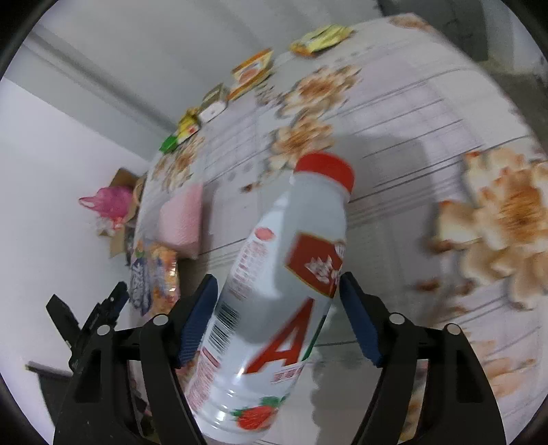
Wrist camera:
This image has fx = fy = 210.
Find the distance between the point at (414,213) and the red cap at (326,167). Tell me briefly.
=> Close to 2.6 inches.
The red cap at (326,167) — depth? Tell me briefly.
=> That's 4.2 inches.
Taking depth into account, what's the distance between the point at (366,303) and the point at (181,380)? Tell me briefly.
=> The distance is about 8.9 inches.
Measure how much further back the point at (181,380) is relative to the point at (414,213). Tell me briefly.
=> The point at (181,380) is 2.2 inches farther back.
